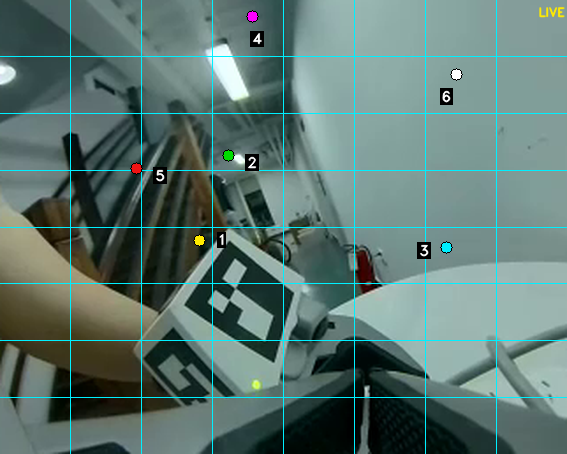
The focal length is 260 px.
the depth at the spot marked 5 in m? 3.79 m
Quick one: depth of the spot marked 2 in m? 4.08 m
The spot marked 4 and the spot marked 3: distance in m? 2.39 m
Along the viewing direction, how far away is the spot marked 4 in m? 2.00 m
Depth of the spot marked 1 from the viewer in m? 2.46 m
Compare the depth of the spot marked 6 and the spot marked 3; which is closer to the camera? The spot marked 6
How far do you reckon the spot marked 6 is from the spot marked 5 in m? 4.20 m
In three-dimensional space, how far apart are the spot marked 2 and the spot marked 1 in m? 2.00 m
